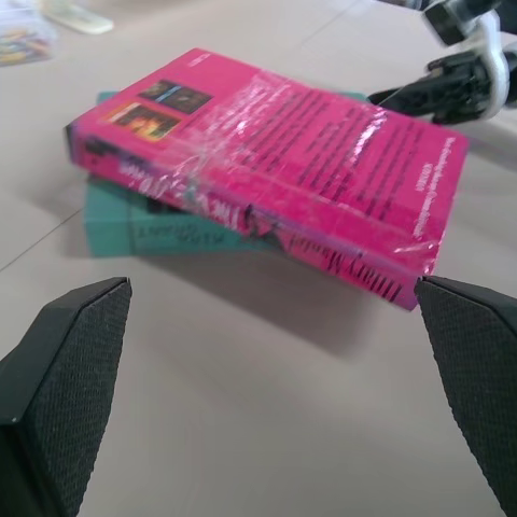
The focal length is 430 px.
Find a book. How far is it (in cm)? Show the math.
Position in the image: (319, 140)
Edge pixels: (125, 89), (445, 226)
Size in pixels = √((445 - 125)² + (226 - 89)²) = 348 px
True size ≈ 22.1 cm
Depth = focal length · true size / size in pixels = 430 · 22.1 / 348 = 27.3 cm
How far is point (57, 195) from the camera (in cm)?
29.1
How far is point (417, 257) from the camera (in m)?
0.21
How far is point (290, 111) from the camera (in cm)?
29.2
